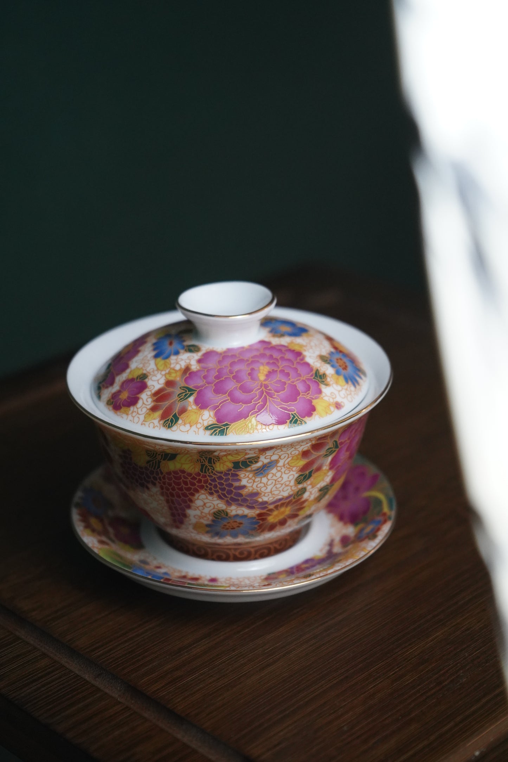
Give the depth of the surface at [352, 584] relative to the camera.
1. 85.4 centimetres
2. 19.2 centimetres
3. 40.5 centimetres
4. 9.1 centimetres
3
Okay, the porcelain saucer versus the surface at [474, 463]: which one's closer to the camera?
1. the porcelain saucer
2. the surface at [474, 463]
1
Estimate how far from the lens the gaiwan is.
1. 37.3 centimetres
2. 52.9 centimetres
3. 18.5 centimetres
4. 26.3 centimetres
1
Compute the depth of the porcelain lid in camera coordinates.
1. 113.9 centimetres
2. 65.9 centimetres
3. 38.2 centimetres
3
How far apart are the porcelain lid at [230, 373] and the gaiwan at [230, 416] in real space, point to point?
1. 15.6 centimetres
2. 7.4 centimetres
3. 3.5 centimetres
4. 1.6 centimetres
4
